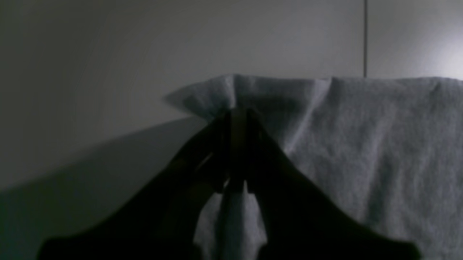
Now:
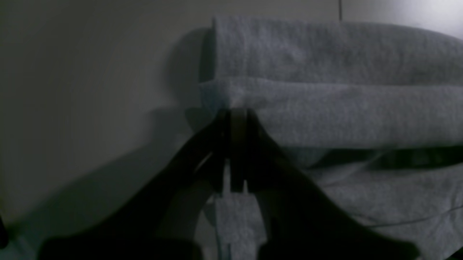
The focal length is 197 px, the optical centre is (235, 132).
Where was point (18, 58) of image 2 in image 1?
out of view
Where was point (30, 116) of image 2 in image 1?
out of view
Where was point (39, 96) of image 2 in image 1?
out of view
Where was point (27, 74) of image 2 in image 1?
out of view
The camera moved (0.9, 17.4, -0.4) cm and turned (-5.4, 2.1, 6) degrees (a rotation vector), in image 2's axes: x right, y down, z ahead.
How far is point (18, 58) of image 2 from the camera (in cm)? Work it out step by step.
Same point in image 1: out of view, so can't triangulate
Estimated depth ≈ 13.2 cm
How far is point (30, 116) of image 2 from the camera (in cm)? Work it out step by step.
Same point in image 1: out of view, so can't triangulate
Estimated depth ≈ 13.5 cm
